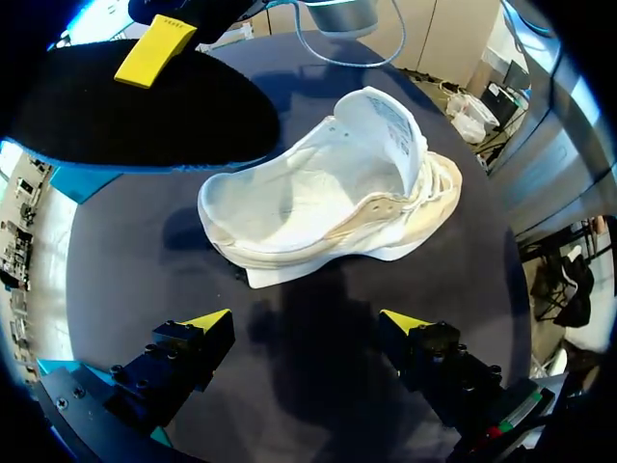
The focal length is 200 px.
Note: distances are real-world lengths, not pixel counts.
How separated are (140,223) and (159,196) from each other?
0.06 m

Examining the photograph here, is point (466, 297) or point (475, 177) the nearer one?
point (466, 297)

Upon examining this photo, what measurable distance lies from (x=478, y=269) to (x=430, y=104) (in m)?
0.36

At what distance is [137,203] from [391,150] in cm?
38.1

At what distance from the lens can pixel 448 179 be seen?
16.1 centimetres

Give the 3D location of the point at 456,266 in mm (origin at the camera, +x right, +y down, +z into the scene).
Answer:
(194, 40, 211)

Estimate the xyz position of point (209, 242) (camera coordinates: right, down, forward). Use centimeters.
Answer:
(-12.0, 0.8, 23.1)

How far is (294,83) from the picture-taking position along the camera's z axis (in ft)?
1.13

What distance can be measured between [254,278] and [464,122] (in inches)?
80.04

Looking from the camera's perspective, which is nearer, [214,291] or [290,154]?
[290,154]

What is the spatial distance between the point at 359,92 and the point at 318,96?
0.950ft

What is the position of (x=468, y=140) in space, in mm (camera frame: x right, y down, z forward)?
(1422, -843, 1231)

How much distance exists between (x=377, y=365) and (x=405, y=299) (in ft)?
0.26

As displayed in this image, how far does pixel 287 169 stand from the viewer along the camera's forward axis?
0.556ft

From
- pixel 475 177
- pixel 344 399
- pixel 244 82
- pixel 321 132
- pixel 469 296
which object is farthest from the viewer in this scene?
pixel 475 177

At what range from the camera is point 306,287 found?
0.21m

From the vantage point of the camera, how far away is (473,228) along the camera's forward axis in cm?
22.7

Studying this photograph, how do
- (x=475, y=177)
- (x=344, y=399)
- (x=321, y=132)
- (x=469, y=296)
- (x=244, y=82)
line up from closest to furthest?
1. (x=244, y=82)
2. (x=321, y=132)
3. (x=344, y=399)
4. (x=469, y=296)
5. (x=475, y=177)

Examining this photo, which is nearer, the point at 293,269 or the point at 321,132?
the point at 321,132

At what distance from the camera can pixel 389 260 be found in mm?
217

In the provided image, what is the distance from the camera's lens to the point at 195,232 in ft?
0.78

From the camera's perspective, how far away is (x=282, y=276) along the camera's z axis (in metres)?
0.20

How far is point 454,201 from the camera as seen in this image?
7.19 inches
